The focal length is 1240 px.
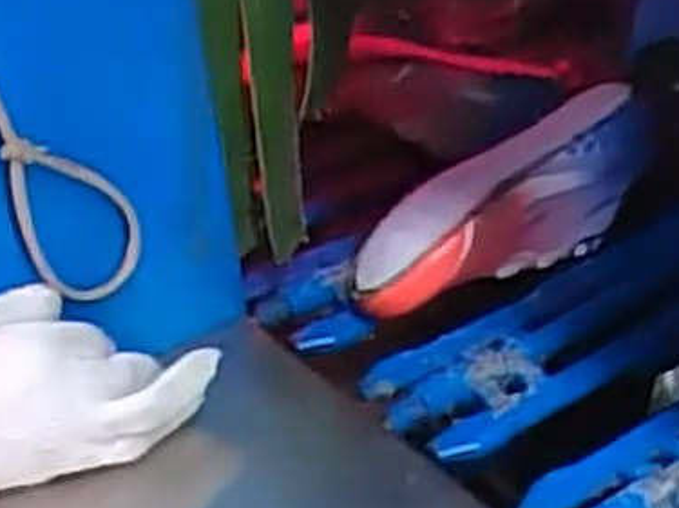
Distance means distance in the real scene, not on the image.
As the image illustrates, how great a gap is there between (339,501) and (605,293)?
9.82 inches

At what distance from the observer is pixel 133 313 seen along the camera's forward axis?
28.86 inches

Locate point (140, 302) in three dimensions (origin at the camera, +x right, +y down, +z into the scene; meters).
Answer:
(-0.113, 0.028, 0.734)

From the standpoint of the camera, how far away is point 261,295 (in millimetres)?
808

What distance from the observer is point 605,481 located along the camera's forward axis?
62.6cm

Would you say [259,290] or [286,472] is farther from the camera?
[259,290]

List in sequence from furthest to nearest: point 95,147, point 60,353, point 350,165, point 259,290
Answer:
point 350,165
point 259,290
point 95,147
point 60,353

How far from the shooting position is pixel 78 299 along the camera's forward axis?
2.184ft

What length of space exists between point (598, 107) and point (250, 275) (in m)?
0.251

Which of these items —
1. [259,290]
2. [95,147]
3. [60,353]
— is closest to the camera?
[60,353]

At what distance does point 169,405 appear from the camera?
2.056 feet

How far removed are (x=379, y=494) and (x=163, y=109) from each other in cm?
24.4

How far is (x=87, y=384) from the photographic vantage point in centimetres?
60.5

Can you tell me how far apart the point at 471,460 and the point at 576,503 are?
0.231 feet

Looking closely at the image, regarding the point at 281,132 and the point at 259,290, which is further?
the point at 259,290

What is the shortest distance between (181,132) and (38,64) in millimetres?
80

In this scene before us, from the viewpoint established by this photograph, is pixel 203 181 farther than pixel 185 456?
Yes

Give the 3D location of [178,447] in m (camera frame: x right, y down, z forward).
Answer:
(-0.081, 0.099, 0.645)

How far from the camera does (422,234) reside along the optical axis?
761mm

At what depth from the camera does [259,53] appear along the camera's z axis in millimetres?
770

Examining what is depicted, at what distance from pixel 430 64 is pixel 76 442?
37.6cm

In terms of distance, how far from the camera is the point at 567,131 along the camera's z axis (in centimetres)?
79.5

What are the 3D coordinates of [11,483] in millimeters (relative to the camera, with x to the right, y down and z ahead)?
(-155, 111, 617)
